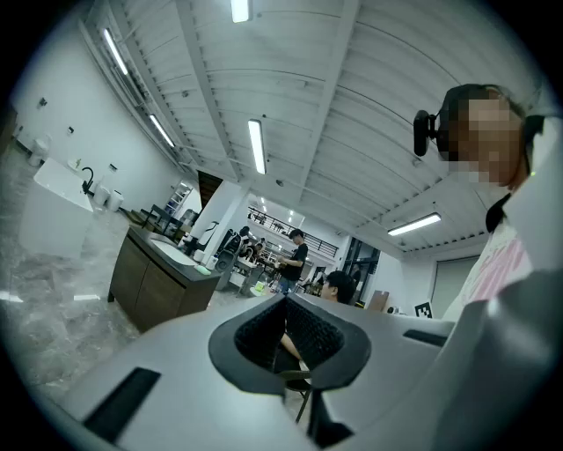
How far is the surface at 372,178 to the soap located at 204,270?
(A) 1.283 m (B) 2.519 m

(B)

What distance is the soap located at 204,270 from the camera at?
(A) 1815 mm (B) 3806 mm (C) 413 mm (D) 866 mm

(D)

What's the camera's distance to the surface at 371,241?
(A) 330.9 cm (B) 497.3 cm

(A)

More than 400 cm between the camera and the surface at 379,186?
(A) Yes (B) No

(B)

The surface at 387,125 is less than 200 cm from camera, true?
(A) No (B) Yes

(B)

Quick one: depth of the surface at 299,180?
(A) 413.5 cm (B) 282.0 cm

(B)

